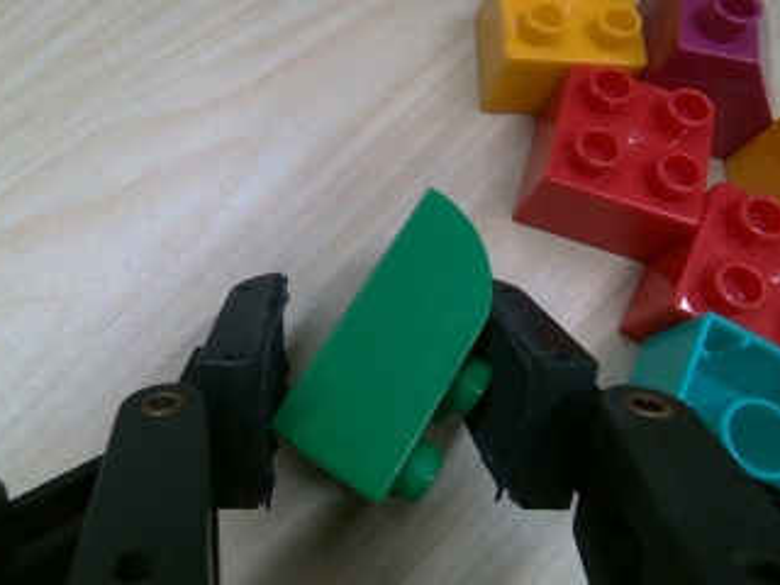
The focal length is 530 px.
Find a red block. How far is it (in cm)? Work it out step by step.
Pixel: (615, 171)
Edge pixels: (598, 246), (641, 84)
Size in pixels = √((641 − 598)² + (246 − 84)²) = 168 px
True size ≈ 3.5 cm
Depth = focal length × true size ÷ size in pixels = 530 × 3.5 ÷ 168 = 11.0 cm
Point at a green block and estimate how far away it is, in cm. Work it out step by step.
Pixel: (393, 376)
Edge pixels: (349, 309), (476, 396)
Size in pixels = √((476 − 349)² + (396 − 309)²) = 154 px
True size ≈ 2.5 cm
Depth = focal length × true size ÷ size in pixels = 530 × 2.5 ÷ 154 = 8.6 cm
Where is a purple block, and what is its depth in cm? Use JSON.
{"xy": [705, 32], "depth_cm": 10.7}
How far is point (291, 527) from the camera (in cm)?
10.2
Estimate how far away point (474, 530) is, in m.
0.103
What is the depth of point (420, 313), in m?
0.083
